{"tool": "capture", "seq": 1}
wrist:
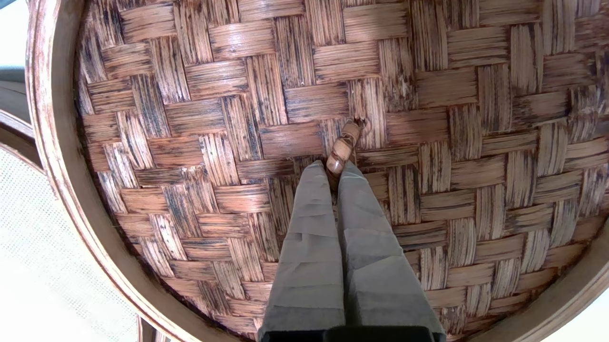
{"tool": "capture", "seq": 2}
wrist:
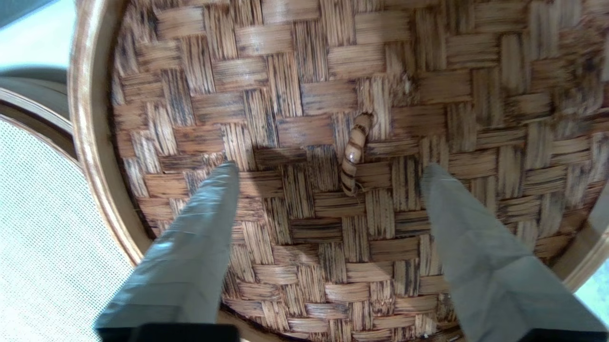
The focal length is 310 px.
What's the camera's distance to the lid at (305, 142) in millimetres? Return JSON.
{"estimate_mm": 145}
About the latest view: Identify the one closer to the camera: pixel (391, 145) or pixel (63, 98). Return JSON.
{"estimate": "pixel (391, 145)"}
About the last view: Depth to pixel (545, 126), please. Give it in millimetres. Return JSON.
{"estimate_mm": 140}
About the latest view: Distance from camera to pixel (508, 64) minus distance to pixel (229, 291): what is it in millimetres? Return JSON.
{"estimate_mm": -46}
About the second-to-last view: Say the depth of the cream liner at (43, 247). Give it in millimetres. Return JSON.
{"estimate_mm": 228}
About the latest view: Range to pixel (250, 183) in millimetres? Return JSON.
{"estimate_mm": 154}
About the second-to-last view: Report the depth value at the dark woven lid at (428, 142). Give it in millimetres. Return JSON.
{"estimate_mm": 129}
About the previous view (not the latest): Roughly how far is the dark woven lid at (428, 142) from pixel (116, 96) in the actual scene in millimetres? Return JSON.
{"estimate_mm": 136}
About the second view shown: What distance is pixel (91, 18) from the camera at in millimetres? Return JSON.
{"estimate_mm": 132}
